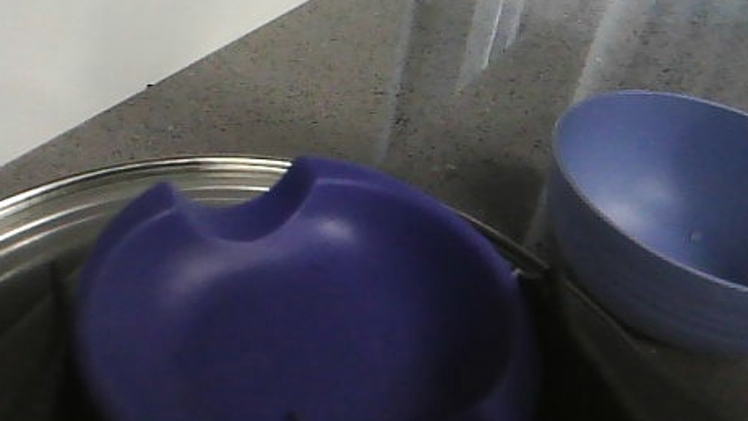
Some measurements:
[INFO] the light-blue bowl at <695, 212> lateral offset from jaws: 20 cm right
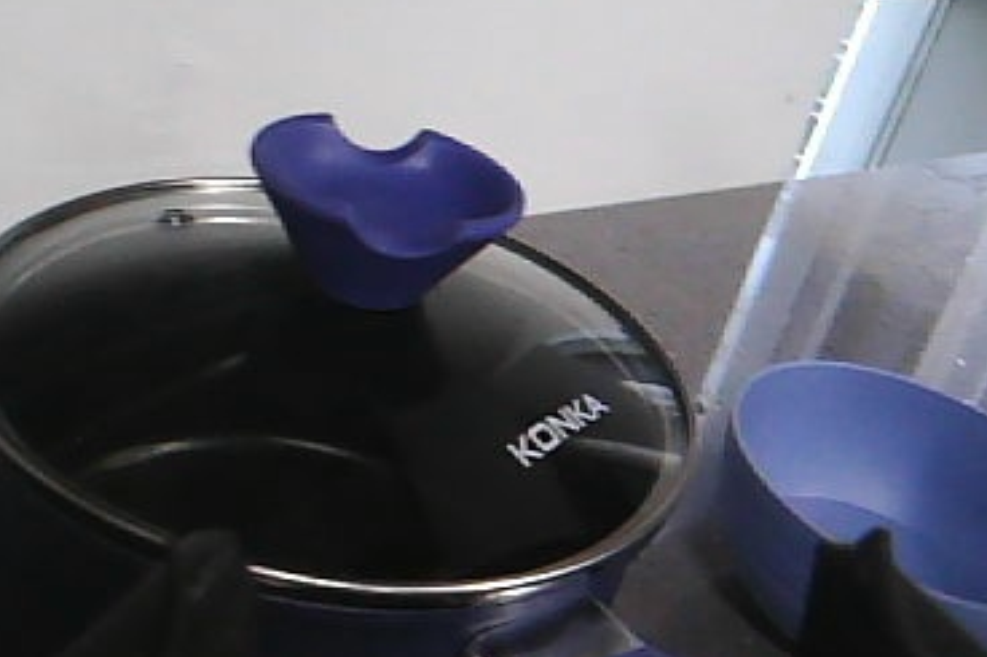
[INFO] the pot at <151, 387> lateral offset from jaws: 8 cm left
